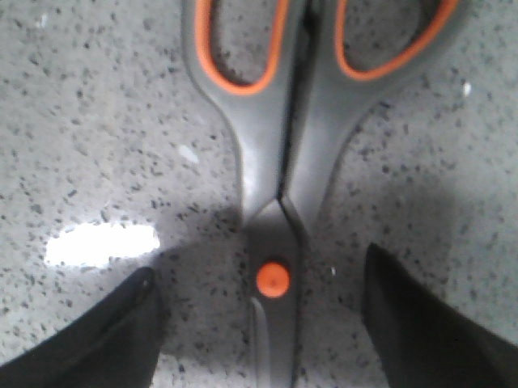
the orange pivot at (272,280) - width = 1 centimetre
